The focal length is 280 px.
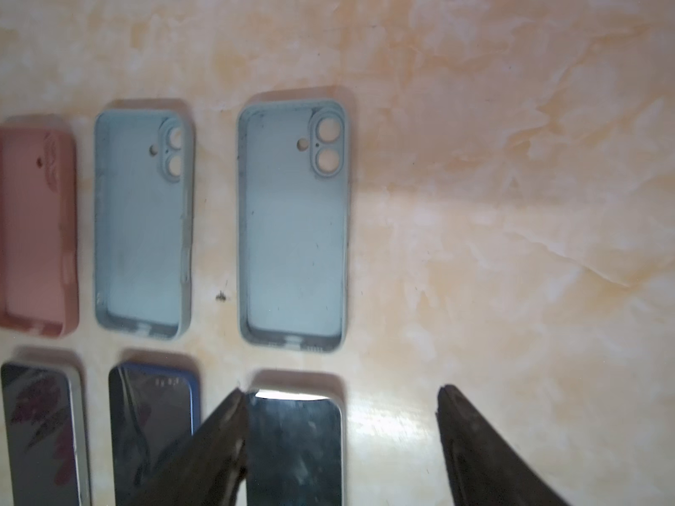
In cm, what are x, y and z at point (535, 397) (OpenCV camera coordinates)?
(12.1, 8.2, 17.5)

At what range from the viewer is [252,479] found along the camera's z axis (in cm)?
21.1

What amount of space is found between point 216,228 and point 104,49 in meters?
0.143

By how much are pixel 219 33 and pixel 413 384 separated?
0.250 meters

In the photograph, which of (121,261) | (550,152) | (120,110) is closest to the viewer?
(550,152)

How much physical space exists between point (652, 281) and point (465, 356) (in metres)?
0.109

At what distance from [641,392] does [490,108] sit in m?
0.177

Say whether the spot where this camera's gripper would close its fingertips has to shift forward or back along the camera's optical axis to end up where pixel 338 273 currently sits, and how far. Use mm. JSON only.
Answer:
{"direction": "forward", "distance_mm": 90}

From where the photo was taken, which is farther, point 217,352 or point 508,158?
point 217,352

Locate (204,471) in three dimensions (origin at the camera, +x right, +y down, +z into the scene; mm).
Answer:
(-32, 49, 70)

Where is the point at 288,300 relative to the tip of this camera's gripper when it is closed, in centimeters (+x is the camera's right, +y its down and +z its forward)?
(-3.4, -1.7, 9.9)

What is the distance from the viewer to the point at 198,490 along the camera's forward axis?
0.068m

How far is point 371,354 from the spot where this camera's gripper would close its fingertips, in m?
0.097

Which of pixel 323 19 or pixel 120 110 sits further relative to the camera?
pixel 120 110

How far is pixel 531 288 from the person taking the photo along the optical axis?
0.168 meters

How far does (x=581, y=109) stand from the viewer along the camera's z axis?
15.2cm

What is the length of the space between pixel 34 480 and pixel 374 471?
10.94 inches

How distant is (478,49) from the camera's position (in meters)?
0.157

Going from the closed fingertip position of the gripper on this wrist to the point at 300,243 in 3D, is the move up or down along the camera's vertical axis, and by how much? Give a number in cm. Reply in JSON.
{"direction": "up", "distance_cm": 5.2}

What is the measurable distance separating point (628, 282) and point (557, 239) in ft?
0.143

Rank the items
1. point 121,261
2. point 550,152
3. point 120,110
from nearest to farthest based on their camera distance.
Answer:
point 550,152 → point 120,110 → point 121,261

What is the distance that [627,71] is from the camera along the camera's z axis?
0.146 m

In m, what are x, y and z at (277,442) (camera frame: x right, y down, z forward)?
(-0.041, 0.122, 0.202)

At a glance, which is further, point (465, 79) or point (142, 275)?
point (142, 275)

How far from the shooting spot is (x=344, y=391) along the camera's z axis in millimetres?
197

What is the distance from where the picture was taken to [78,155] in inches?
8.28

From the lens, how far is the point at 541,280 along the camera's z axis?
166mm
